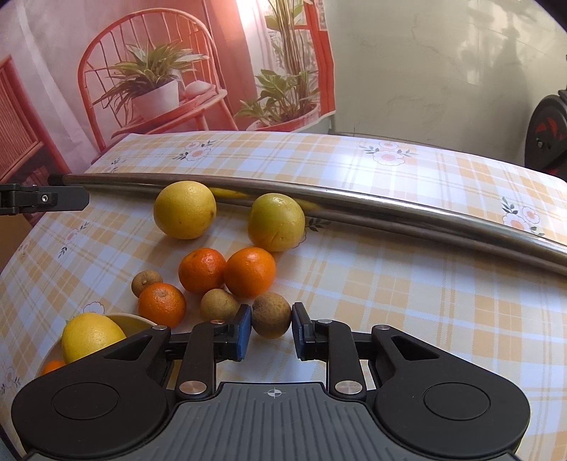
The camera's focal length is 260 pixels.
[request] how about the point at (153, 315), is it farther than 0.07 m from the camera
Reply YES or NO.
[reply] YES
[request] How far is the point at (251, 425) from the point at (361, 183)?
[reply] roughly 0.25 m
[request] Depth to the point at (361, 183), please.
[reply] roughly 0.26 m
